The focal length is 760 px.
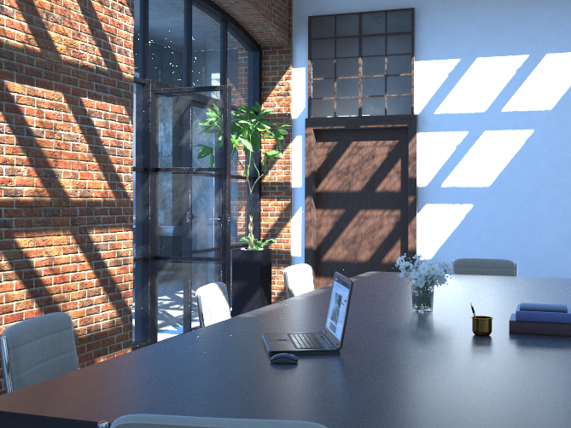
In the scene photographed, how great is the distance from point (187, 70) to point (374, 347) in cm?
549

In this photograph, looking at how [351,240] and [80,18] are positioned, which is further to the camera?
[351,240]

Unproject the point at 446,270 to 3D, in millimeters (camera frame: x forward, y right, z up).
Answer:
(3899, 836, -294)

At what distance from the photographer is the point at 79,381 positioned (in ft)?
8.06

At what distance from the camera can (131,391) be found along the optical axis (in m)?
2.32

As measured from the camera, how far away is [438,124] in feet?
29.0

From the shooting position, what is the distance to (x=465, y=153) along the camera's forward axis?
8.75 meters

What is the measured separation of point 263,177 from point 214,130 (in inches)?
104

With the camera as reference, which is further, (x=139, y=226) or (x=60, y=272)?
(x=139, y=226)

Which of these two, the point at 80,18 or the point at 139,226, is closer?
the point at 80,18

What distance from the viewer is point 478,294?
4757 millimetres

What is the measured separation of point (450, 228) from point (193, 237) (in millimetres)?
3286

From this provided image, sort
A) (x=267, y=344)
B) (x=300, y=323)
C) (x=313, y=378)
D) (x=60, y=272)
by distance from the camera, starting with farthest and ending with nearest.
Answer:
(x=60, y=272), (x=300, y=323), (x=267, y=344), (x=313, y=378)

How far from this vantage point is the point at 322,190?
944 cm

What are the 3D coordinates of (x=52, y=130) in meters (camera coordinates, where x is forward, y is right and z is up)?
(5.17, -1.58, 0.56)

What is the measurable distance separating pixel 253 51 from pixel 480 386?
769 cm

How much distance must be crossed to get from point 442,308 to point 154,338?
3785mm

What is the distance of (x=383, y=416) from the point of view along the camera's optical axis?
204 centimetres

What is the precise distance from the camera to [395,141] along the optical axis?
909 centimetres

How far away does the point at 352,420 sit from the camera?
6.58ft

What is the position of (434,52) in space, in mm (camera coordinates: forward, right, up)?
(8861, 1757, 1913)

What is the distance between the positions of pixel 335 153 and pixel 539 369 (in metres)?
6.88

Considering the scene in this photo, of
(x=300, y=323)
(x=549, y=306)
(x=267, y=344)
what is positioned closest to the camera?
(x=267, y=344)
